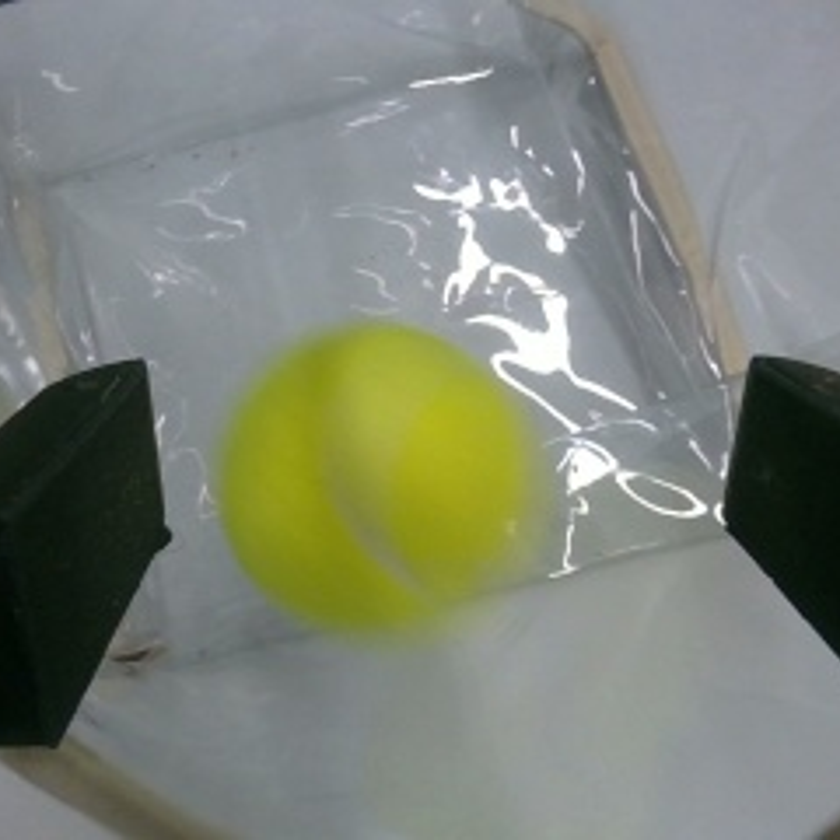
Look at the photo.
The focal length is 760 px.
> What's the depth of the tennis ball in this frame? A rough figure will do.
0.28 metres.
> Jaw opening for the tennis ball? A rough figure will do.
0.12 metres.
